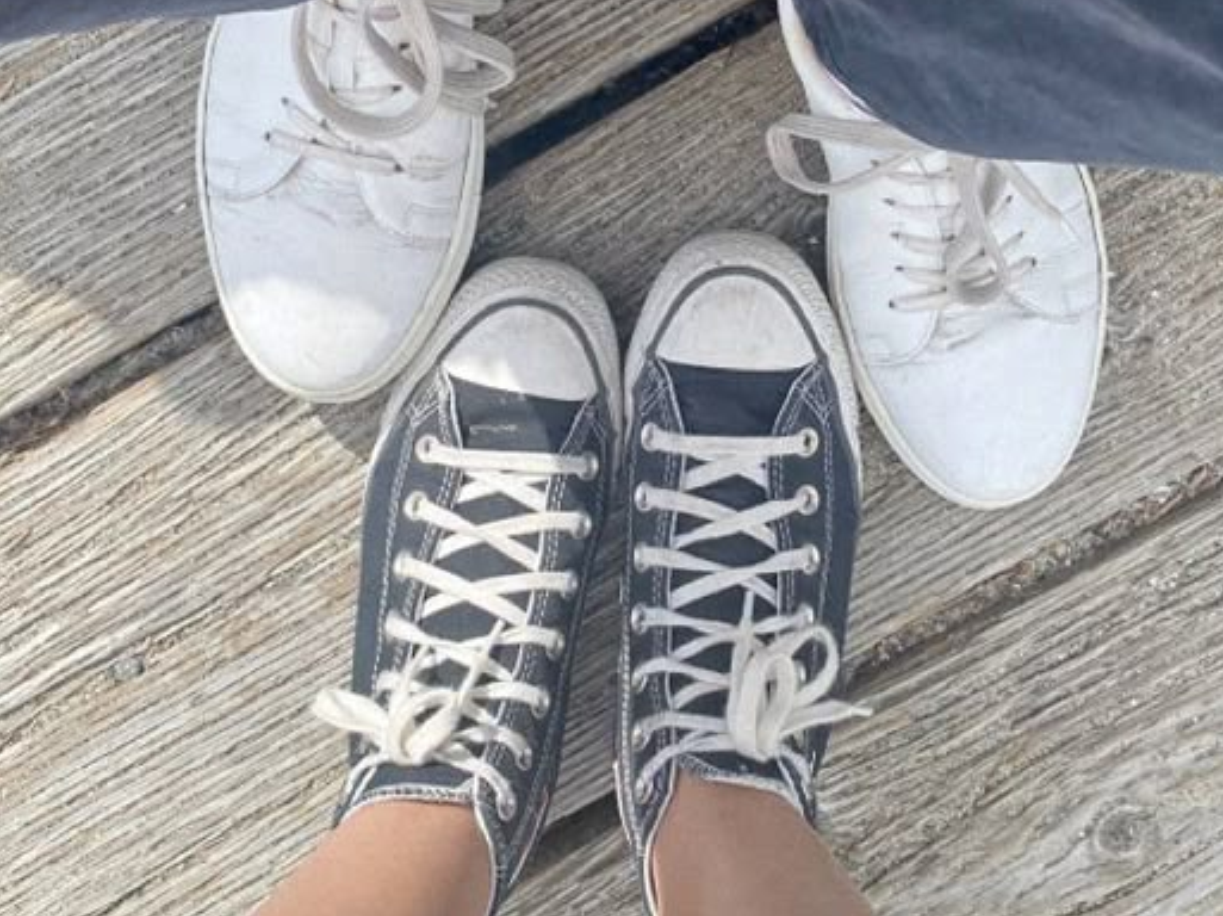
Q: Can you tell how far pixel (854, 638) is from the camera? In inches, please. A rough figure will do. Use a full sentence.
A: Along the camera's viewing axis, pixel (854, 638) is 29 in out.
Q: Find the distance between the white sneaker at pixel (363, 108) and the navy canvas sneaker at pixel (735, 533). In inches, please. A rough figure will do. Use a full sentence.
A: Measured point to point, the white sneaker at pixel (363, 108) and the navy canvas sneaker at pixel (735, 533) are 8 in apart.
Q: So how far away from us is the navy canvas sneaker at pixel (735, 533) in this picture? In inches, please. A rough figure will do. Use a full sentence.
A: The navy canvas sneaker at pixel (735, 533) appears at a camera distance of 29 in.
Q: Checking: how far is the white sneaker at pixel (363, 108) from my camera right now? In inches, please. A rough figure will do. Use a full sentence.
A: The camera is separated from the white sneaker at pixel (363, 108) by 29 in.
